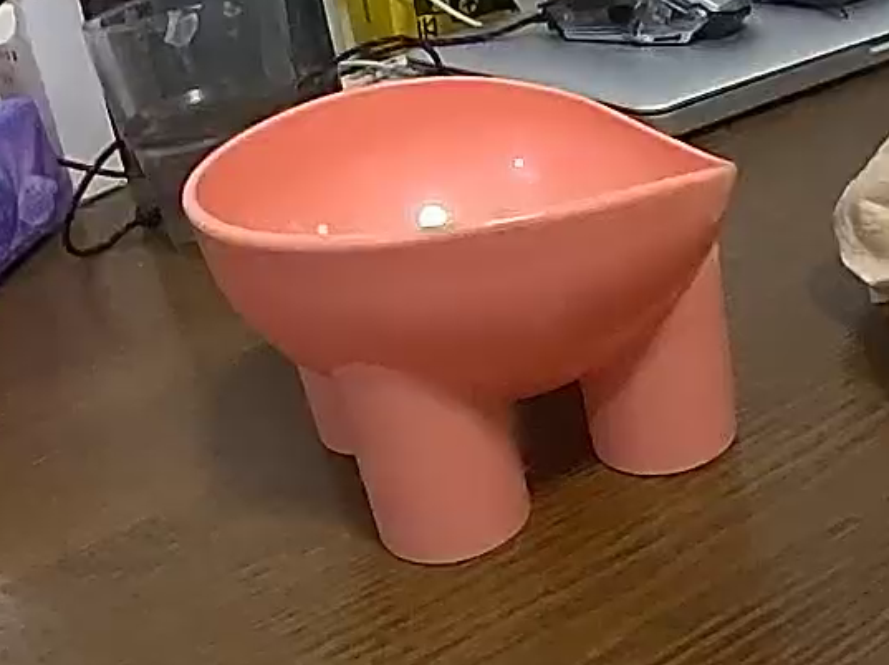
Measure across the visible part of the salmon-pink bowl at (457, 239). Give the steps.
True size ≈ 10.7 cm
Opposite edges: (297, 369), (732, 192)
Size in pixels = sqrt((732 - 297)^2 + (369 - 192)^2) = 470 px
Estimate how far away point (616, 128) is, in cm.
32.2
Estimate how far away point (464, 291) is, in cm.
25.6
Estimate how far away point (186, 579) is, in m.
0.307
